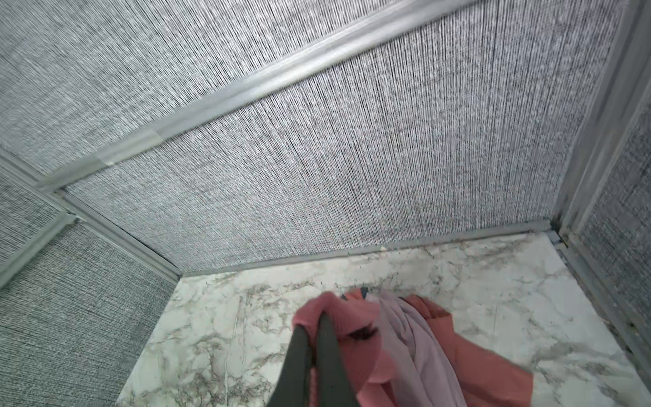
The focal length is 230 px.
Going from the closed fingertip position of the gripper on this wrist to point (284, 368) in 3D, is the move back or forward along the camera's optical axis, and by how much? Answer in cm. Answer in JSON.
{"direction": "back", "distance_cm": 2.9}

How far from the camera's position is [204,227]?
71.0 cm

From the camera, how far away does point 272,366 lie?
52.5 cm

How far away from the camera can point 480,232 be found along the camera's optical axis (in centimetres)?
53.4

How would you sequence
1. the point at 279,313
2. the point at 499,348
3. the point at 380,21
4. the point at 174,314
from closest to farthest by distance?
1. the point at 380,21
2. the point at 499,348
3. the point at 279,313
4. the point at 174,314

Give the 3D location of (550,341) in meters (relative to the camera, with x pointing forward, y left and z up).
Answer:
(0.371, -0.382, -0.222)

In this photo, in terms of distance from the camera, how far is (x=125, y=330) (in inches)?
29.43

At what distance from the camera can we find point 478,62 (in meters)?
0.338

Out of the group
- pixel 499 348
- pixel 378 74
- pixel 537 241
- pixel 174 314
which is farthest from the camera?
pixel 174 314

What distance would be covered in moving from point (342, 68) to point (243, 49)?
16.0cm

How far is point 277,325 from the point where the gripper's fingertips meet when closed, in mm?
567

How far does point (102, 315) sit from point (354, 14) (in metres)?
0.999

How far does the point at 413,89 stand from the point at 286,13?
0.222 meters

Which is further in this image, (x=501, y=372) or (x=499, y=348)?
(x=499, y=348)

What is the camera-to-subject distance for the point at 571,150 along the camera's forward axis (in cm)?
40.4

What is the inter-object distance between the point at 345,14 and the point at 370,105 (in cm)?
13.2

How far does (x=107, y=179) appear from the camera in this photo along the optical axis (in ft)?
1.975

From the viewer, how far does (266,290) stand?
67.2 cm

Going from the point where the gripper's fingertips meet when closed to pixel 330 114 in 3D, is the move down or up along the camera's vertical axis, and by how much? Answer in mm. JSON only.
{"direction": "up", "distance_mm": 191}

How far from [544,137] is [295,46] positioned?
1.483 feet

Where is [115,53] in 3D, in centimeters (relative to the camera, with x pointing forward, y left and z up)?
(38.7, 34.2, 22.6)

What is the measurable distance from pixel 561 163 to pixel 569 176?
2.8 cm

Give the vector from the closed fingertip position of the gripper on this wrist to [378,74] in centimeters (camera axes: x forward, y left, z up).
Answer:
(27.0, -10.0, 23.2)

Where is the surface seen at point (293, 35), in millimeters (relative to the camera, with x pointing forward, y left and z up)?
(343, 35, 225)

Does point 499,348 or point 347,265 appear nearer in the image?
point 499,348

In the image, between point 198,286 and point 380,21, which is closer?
point 380,21

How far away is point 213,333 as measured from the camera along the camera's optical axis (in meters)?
0.651
